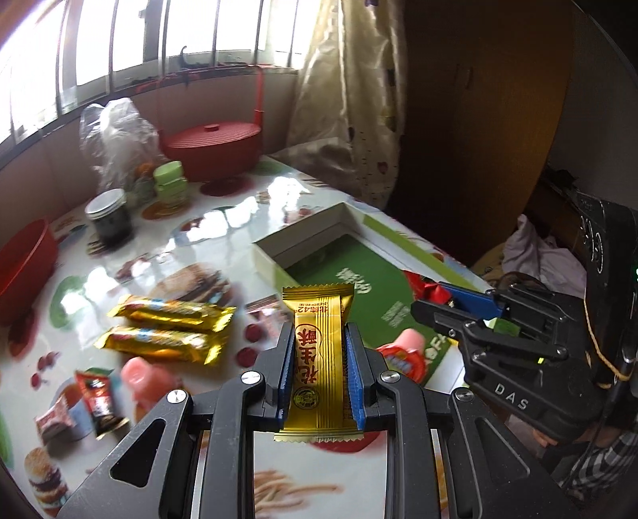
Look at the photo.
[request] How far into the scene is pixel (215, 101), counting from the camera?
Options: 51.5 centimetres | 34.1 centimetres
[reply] 51.5 centimetres
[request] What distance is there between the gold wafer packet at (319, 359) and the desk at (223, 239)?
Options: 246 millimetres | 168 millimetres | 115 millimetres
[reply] 246 millimetres
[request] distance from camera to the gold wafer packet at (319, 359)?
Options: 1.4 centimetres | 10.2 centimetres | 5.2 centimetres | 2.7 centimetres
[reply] 10.2 centimetres
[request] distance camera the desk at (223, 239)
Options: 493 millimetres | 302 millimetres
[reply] 302 millimetres
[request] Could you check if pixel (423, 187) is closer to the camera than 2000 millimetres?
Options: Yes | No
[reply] Yes
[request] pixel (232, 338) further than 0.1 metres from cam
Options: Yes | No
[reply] Yes
